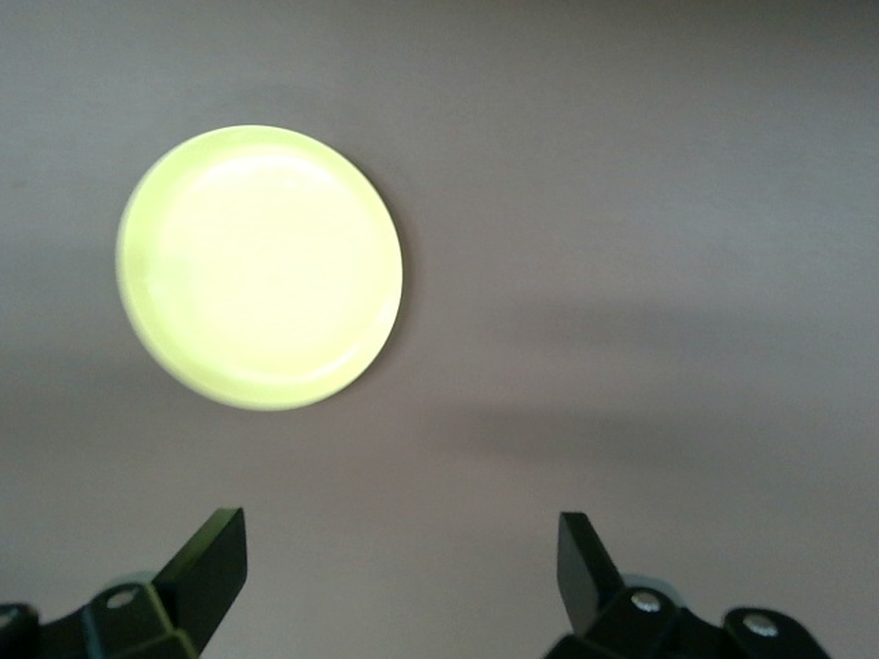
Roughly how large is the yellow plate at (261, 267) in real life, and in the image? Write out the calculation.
Actual size ≈ 18.9 cm
Edge pixels: (117, 267), (401, 267)
Size in pixels = 401 − 117 = 284 px
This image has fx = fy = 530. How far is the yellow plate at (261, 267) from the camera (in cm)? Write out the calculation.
Distance = focal length × actual size ÷ size in pixels = 530 × 18.9 ÷ 284 = 35.3 cm
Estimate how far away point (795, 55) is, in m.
0.345
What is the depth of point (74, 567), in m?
0.410
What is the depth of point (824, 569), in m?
0.417
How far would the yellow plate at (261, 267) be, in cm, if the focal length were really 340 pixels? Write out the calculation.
Distance = focal length × actual size ÷ size in pixels = 340 × 18.9 ÷ 284 = 22.6 cm
